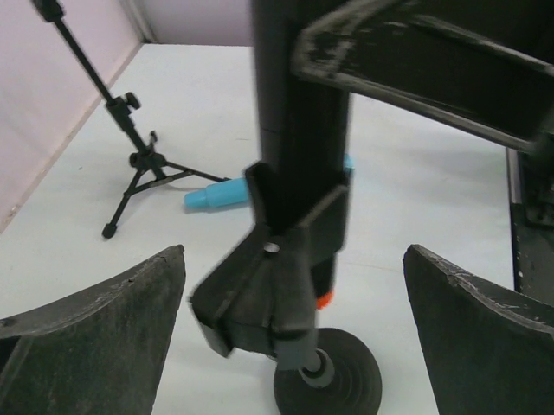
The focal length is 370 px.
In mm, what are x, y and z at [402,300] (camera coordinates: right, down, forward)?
(142, 106, 415)

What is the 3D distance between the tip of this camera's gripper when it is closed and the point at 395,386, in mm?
295

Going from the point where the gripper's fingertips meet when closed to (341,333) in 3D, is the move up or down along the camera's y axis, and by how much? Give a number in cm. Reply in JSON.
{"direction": "down", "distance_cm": 11.7}

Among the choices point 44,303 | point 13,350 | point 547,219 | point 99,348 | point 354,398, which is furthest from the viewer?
point 44,303

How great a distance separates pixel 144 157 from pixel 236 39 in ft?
1.396

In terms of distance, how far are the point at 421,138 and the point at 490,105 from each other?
45.7cm

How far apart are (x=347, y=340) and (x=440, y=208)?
8.25 inches

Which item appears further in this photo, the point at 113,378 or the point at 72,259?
the point at 72,259

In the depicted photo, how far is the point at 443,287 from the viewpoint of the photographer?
0.106 metres

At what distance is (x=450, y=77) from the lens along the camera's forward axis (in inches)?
4.31

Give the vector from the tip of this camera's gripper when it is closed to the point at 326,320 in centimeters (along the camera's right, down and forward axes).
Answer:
(5.0, 10.8, 26.9)

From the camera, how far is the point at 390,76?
0.359 feet

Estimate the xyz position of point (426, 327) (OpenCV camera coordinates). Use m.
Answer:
(0.050, 0.040, 0.121)

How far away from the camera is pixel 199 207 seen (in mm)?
528

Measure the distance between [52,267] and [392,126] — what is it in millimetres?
529

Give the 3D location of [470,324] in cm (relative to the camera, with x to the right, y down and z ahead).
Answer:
(4.8, 2.9, 8.9)

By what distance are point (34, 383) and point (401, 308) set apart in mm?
397

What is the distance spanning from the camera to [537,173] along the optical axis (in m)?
0.456

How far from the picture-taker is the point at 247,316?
11.3 centimetres

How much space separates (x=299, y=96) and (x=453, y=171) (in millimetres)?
444

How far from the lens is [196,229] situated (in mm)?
518

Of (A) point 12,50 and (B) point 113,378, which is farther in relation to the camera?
(A) point 12,50

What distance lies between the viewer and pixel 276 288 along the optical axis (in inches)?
4.64

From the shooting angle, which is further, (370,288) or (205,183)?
(205,183)

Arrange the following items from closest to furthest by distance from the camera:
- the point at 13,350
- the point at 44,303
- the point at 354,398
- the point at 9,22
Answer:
the point at 13,350 → the point at 354,398 → the point at 44,303 → the point at 9,22

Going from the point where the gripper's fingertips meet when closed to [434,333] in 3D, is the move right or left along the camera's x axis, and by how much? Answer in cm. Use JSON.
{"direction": "right", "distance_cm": 4.2}

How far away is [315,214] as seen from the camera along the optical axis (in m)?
0.141
